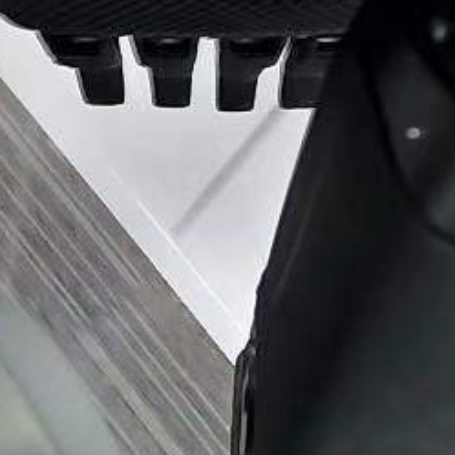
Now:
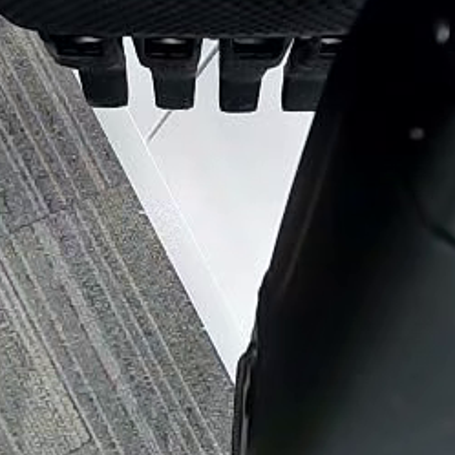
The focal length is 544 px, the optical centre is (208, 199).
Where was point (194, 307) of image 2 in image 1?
hidden
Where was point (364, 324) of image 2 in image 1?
on the gripper
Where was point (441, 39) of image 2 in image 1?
on the gripper
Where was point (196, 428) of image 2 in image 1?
out of view
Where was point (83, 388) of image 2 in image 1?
out of view
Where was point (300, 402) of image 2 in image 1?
on the gripper
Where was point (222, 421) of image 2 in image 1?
out of view
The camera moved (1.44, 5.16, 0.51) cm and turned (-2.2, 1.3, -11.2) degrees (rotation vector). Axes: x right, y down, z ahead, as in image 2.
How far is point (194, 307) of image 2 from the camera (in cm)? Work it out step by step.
In image 1: hidden, so can't triangulate
Depth ≈ 57.8 cm
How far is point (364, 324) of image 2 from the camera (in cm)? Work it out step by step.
In image 1: it moves with the camera, so can't triangulate
Depth ≈ 4.8 cm
